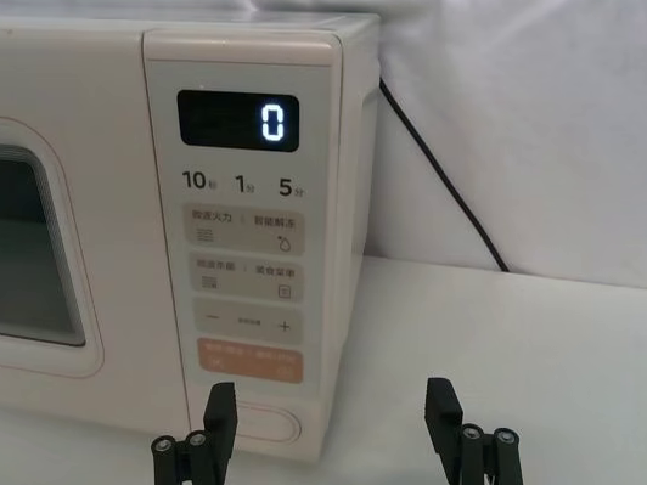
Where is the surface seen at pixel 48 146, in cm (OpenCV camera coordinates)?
(-13.1, -4.5, 22.1)

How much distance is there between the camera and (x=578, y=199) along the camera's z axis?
18.71 inches

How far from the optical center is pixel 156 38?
0.19 meters

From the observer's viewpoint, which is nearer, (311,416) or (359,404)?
(311,416)

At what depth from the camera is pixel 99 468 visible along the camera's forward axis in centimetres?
29.8

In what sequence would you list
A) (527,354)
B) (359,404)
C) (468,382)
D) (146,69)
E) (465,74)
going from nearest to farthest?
(146,69), (359,404), (468,382), (527,354), (465,74)

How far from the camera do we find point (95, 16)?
0.45 meters

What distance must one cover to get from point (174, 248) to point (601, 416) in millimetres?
325

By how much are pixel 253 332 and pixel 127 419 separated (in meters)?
0.12

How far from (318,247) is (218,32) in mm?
101

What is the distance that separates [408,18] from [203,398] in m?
0.36

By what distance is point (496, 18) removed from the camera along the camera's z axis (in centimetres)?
41.6

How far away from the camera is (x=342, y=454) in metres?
0.32

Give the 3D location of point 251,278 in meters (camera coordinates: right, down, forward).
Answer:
(-0.036, 0.018, 0.235)

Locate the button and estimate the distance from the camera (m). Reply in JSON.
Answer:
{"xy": [263, 427], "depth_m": 0.282}

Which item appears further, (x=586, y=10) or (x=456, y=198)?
(x=456, y=198)

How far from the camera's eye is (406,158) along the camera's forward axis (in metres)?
0.50

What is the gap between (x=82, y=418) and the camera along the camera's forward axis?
31.0cm
